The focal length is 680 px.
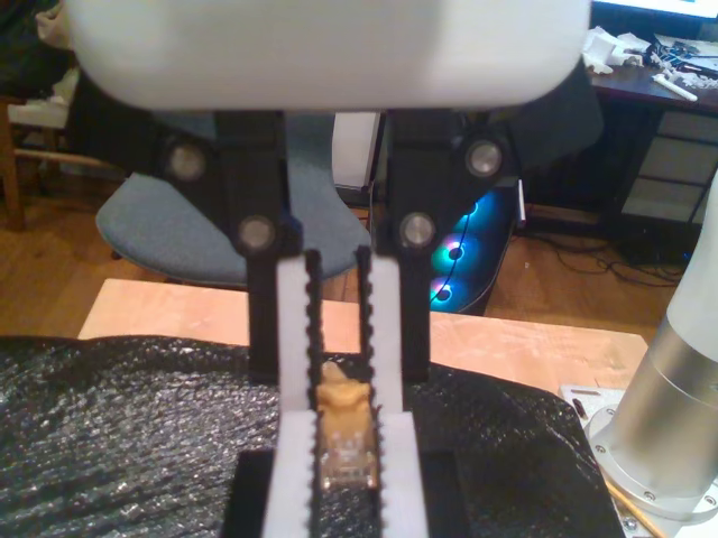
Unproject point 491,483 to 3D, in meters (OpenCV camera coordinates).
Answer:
(0.092, 0.146, 0.480)

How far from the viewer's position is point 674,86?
166.3 centimetres

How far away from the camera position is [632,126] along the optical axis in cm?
234.8

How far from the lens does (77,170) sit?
2.343m

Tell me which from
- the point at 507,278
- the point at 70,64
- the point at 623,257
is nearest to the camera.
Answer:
the point at 70,64

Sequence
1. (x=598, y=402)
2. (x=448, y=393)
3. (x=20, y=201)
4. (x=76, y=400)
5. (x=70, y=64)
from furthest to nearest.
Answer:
(x=20, y=201), (x=70, y=64), (x=598, y=402), (x=448, y=393), (x=76, y=400)

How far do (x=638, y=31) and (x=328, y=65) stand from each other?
2.039 m

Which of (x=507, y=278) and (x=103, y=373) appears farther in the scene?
(x=507, y=278)

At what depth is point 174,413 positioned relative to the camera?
483mm

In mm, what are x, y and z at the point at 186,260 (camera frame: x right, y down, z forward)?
(-310, -24, 1223)

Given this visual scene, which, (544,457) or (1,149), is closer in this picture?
(544,457)

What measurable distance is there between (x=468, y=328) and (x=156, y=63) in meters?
0.684

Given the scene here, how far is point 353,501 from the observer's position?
448 millimetres

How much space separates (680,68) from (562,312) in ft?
2.578

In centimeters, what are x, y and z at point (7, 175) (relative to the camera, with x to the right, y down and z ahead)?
(-102.0, -28.5, 199.4)

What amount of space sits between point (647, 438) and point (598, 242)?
2123 millimetres

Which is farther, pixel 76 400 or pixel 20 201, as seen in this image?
pixel 20 201

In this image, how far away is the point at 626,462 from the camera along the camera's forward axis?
0.590 metres

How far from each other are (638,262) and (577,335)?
1879 mm

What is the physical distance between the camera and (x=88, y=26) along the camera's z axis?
9.8 cm

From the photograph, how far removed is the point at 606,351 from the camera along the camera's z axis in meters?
0.773

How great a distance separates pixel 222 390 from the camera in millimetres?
507

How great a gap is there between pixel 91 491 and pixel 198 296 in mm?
322
